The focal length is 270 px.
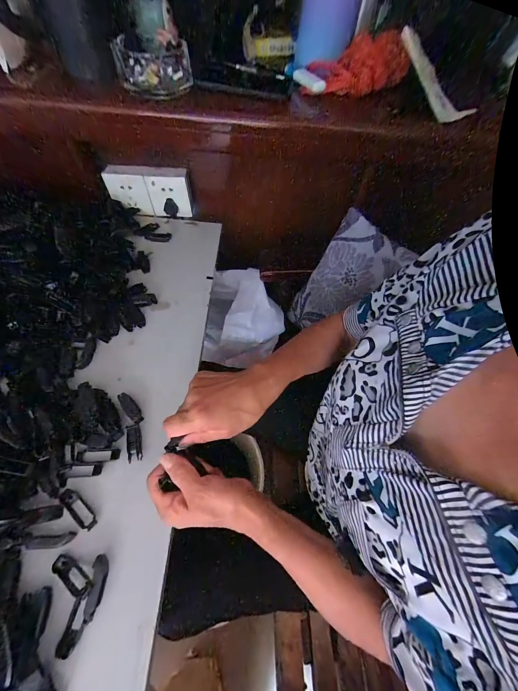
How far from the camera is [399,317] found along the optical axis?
266 mm

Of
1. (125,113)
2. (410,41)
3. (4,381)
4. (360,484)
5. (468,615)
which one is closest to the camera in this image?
(468,615)

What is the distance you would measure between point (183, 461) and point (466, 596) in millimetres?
236

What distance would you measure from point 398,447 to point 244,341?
42.9 cm

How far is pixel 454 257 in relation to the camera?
240mm

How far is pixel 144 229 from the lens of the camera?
56.7 centimetres

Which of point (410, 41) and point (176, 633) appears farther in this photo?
point (410, 41)

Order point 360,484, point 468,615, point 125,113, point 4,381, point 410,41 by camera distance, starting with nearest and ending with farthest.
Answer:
point 468,615 < point 360,484 < point 4,381 < point 125,113 < point 410,41

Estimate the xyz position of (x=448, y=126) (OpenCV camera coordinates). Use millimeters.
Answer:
(335, -387, 475)

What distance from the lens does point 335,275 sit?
0.512 m

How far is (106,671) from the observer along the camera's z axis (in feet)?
0.884

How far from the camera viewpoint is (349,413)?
0.281 m

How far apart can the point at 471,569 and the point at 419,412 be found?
97mm

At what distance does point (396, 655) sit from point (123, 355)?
0.466m

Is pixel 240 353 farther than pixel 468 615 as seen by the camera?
Yes

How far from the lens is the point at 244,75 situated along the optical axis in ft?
1.580

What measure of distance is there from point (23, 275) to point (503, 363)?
1.817 feet

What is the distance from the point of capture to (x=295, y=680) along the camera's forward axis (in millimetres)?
468

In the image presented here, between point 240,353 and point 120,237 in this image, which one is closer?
point 120,237

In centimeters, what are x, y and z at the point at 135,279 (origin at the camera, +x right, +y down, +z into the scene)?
(-22.8, -12.2, 49.5)

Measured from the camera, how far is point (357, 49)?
1.548 feet

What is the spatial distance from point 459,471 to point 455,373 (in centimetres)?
6.7

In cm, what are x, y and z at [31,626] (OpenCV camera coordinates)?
(-22.9, 28.3, 27.0)
